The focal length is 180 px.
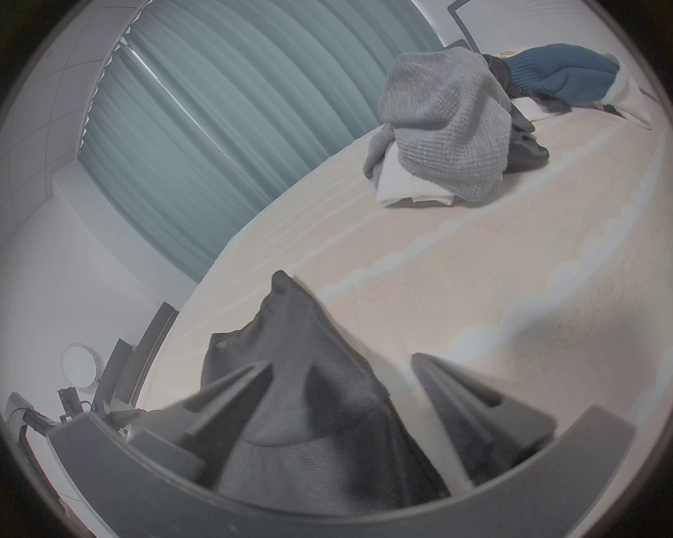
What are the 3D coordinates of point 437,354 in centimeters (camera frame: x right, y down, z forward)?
(4.7, 4.0, 7.4)

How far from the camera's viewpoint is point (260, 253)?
390mm

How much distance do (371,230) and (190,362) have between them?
0.373 meters

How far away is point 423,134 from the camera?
0.353 ft

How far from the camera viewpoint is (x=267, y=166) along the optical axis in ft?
3.839

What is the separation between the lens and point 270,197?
1.329 meters

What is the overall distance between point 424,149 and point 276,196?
4.617ft

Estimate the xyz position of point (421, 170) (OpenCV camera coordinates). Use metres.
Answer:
(0.064, -0.074, 0.121)

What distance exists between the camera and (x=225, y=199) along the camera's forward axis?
1.344m

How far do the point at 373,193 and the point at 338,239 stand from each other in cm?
8.8

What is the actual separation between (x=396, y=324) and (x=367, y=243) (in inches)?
3.38

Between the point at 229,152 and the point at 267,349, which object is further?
the point at 229,152

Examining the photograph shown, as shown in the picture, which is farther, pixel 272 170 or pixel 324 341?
pixel 272 170

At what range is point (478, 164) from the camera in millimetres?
83

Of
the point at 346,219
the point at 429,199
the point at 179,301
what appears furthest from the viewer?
the point at 179,301

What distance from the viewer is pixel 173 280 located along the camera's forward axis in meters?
1.770

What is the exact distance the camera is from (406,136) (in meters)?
0.120

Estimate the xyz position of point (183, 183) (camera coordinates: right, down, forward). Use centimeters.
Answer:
(-134.7, -74.7, 121.9)

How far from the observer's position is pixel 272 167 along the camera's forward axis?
46.43 inches

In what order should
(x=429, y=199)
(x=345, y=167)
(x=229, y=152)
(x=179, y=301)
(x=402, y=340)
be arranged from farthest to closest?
(x=179, y=301)
(x=229, y=152)
(x=345, y=167)
(x=429, y=199)
(x=402, y=340)

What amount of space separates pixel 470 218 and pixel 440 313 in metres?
0.075

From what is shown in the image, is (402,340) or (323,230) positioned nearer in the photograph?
(402,340)

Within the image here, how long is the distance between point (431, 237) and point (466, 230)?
0.082ft
